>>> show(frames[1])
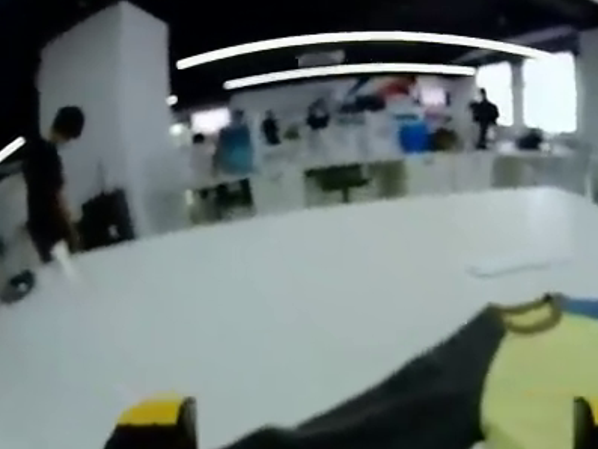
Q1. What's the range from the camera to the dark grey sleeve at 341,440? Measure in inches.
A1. 10.1 in

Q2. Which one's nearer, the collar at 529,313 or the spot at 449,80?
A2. The collar at 529,313

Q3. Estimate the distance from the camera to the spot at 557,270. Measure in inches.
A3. 18.2 in

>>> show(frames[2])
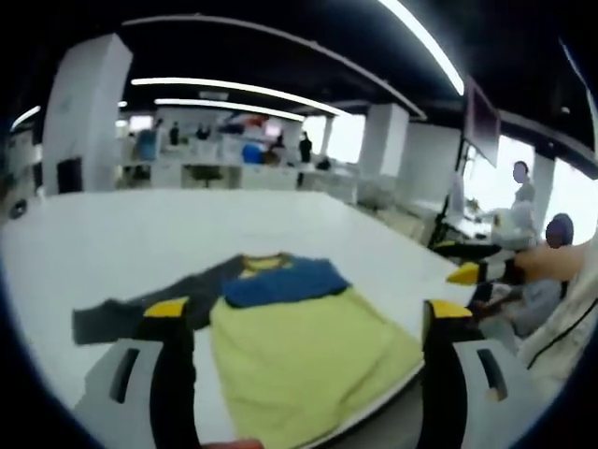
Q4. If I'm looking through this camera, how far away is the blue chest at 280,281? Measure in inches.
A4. 17.4 in

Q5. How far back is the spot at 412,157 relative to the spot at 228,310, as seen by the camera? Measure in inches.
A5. 173.8 in

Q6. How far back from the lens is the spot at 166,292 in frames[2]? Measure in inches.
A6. 12.3 in

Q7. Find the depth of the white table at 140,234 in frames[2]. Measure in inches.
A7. 18.3 in

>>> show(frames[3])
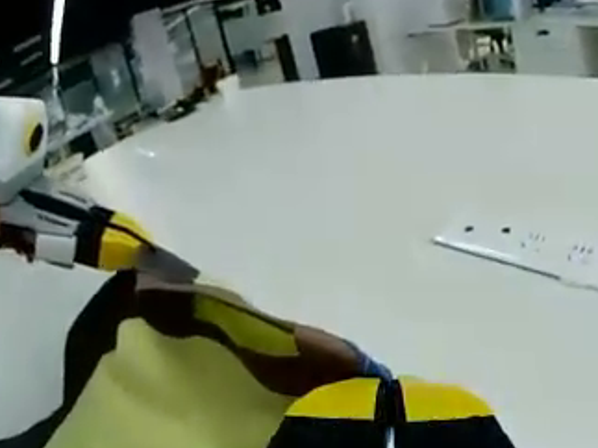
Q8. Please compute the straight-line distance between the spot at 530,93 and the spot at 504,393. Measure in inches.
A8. 24.2 in

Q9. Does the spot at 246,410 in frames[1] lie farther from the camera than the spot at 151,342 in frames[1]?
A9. Nope

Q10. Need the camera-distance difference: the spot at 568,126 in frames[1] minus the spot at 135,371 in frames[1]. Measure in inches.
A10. 148.7 in

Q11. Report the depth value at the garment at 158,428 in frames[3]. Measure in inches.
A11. 9.5 in

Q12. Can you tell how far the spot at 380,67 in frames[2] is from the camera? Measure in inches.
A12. 103.5 in

